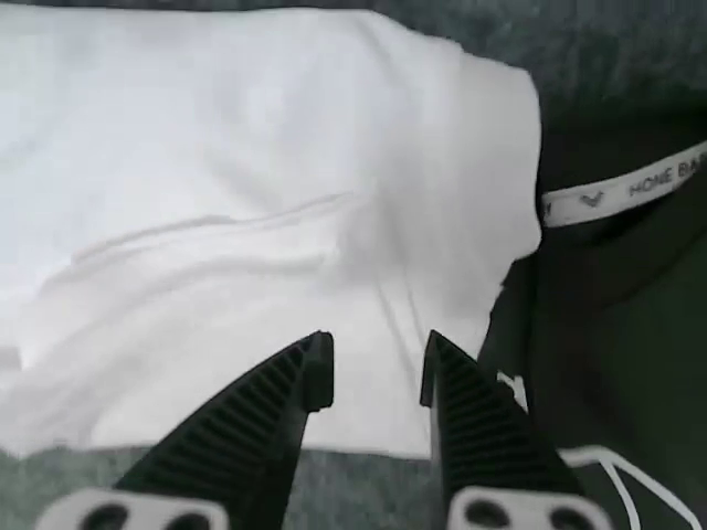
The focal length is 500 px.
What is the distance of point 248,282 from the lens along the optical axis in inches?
6.38

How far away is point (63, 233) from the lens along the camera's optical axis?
0.157 metres

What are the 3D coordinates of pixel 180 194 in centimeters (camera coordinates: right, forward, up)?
(-5.1, 15.4, 2.0)

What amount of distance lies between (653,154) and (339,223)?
9.0 centimetres

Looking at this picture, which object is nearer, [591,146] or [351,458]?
[591,146]

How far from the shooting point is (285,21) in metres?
0.139

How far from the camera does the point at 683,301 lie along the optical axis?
0.141 m

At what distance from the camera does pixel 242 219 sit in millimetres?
156

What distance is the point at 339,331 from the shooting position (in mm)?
167

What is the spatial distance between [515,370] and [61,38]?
165 mm

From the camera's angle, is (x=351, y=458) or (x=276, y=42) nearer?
(x=276, y=42)

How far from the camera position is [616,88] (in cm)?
14.4

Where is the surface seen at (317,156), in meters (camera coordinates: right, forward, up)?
(-0.009, 0.150, 0.031)

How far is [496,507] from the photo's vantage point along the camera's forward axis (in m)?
0.072

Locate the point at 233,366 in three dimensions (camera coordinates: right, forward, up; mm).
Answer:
(-39, 170, -36)

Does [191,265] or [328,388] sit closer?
[328,388]

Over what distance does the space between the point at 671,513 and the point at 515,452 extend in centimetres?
11.2

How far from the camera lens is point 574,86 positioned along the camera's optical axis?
0.472 feet

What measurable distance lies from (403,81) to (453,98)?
0.015 metres

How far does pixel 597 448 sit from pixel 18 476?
0.662 feet

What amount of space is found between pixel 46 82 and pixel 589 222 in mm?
158
